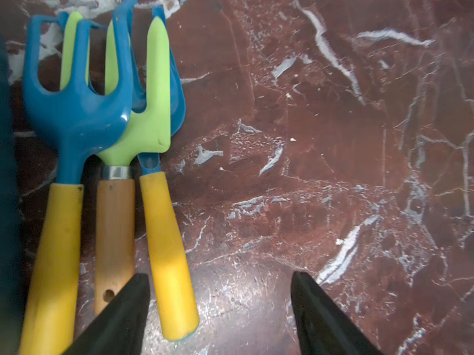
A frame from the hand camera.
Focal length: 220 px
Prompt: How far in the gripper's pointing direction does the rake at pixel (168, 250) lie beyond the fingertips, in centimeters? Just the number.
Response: 4.0

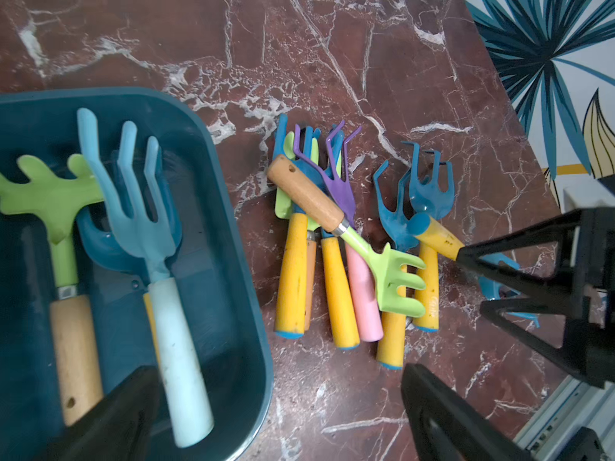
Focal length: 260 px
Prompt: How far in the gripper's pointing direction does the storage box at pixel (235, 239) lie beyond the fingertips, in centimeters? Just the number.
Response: 10.1

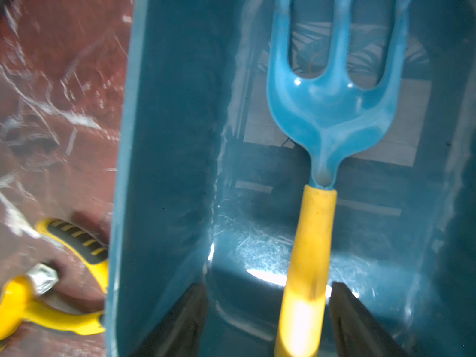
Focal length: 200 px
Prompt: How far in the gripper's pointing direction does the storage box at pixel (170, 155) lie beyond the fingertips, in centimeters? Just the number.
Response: 2.8

